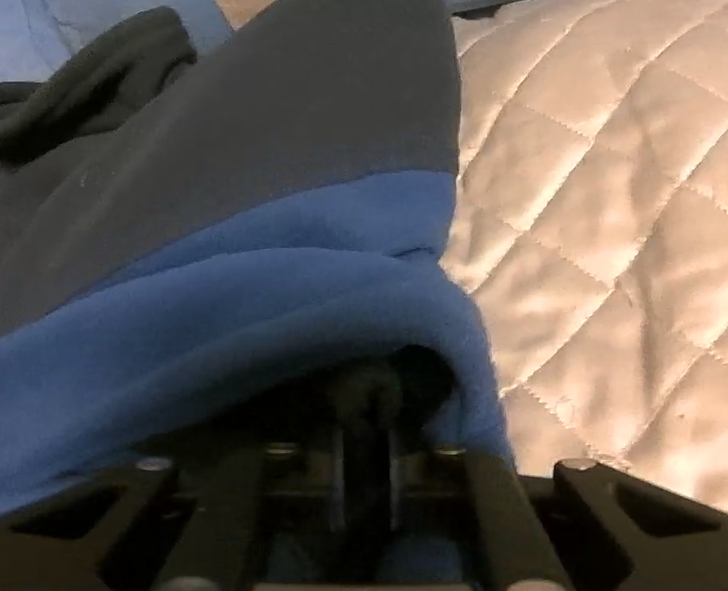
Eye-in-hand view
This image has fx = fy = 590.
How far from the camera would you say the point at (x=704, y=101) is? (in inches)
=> 8.4
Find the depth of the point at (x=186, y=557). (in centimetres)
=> 6.3
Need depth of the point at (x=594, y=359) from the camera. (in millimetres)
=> 200
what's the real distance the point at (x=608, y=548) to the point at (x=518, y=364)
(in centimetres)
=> 15.0
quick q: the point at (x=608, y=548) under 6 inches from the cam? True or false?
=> true
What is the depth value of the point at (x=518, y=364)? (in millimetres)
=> 214
